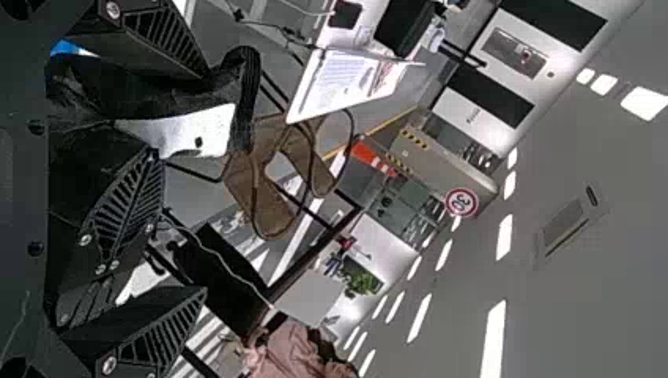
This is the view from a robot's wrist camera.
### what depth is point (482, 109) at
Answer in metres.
8.36 meters

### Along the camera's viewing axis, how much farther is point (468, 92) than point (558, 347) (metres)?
5.74 meters

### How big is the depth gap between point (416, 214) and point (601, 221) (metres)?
5.84 meters

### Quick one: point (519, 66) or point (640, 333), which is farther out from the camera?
point (519, 66)

